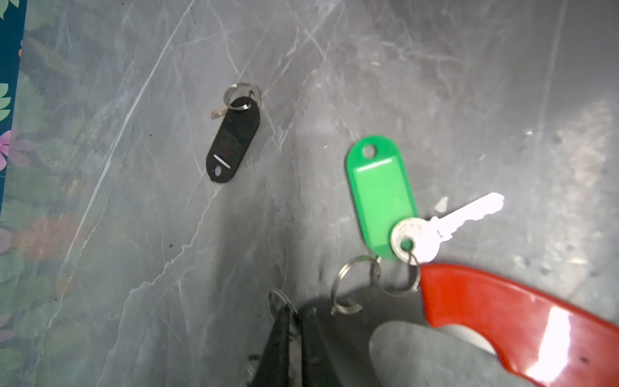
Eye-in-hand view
In terms of distance to the camera, between the surface at 103,55 and the tabletop at pixel 435,100 the larger belongs to the surface at 103,55.
Of the surface at 164,277 and the surface at 103,51, the more remote from the camera is the surface at 103,51.
Comparing the surface at 111,342 and the surface at 345,237, the more distant object is the surface at 111,342.
The estimated depth of the surface at 388,125 from the camera is 9.2 centimetres.
